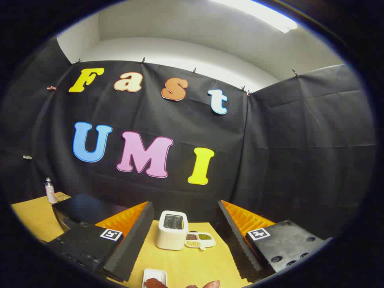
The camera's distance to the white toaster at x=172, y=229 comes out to 39.1 cm.
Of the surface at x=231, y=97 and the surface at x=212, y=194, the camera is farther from the surface at x=231, y=97.
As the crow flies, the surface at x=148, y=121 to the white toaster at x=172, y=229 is 75.9 cm.
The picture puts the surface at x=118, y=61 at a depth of 83.2 cm.
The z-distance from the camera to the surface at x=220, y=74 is 124.3 cm.
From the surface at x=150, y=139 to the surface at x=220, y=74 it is 111.7 cm.
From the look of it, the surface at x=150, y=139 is 85.0 cm from the camera.
